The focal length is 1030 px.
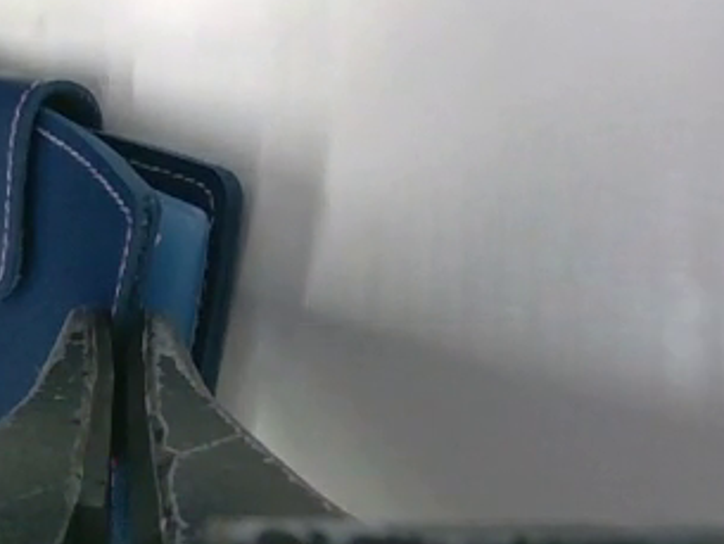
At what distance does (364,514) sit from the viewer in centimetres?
14.3

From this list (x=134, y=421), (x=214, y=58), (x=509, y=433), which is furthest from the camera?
(x=214, y=58)

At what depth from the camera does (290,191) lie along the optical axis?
5.89 inches

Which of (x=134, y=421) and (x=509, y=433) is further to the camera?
(x=509, y=433)

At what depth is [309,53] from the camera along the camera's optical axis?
14.7 cm

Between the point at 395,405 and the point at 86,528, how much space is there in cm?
7.0

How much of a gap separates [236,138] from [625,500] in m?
0.074

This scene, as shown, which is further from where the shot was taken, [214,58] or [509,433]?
[214,58]

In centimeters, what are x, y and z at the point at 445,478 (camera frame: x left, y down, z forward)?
(-0.9, 2.6, 13.4)

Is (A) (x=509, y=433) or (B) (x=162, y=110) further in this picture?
(B) (x=162, y=110)

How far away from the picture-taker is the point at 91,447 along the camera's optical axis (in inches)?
3.61

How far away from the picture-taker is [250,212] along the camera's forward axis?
15.5 centimetres

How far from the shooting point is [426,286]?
0.136 m

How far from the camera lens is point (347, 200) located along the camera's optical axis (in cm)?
14.3

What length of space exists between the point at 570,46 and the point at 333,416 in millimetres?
58

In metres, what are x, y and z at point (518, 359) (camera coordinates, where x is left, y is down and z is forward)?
(-0.017, 0.010, 0.128)

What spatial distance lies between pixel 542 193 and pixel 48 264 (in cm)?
8.0

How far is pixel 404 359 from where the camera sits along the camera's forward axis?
0.454ft

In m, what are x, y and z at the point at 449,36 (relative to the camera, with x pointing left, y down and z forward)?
(-0.010, -0.030, 0.133)

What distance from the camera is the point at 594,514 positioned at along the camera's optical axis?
0.404 ft

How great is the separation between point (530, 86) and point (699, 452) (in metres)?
0.044

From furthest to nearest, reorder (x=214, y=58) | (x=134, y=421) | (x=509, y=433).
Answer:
1. (x=214, y=58)
2. (x=509, y=433)
3. (x=134, y=421)
